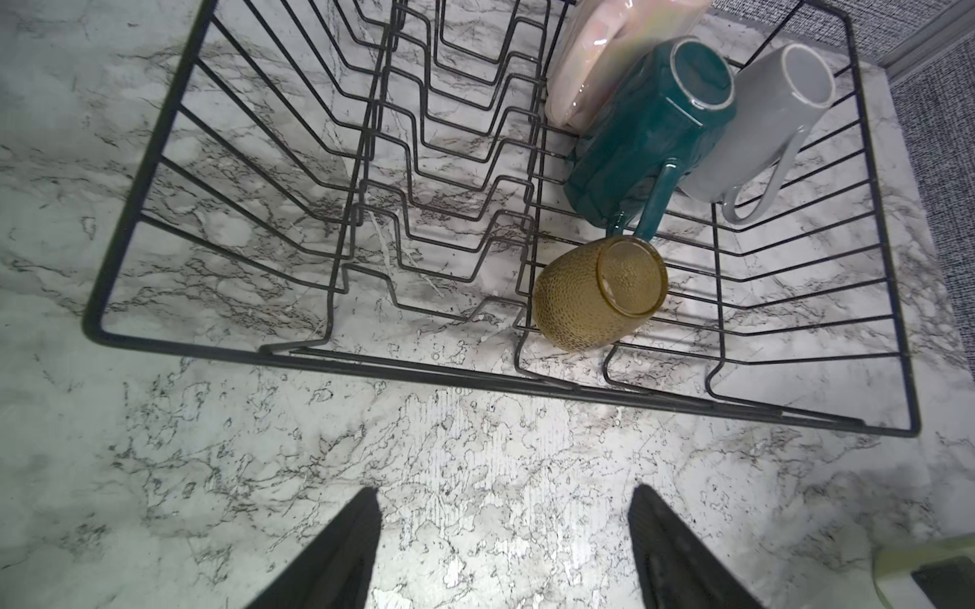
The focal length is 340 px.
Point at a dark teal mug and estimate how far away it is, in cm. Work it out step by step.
Pixel: (658, 125)
Edge pixels: (605, 105), (694, 165)
Size in the image = √((694 − 605)² + (165 − 105)²) = 107 px
True size ≈ 7.0 cm
Distance from the camera = focal length × true size / size in the image = 340 × 7.0 / 107 = 22.2 cm
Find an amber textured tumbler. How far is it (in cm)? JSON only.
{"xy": [600, 290], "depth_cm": 19.7}
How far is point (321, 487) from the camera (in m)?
0.232
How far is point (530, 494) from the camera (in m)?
0.265
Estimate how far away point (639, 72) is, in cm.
20.8
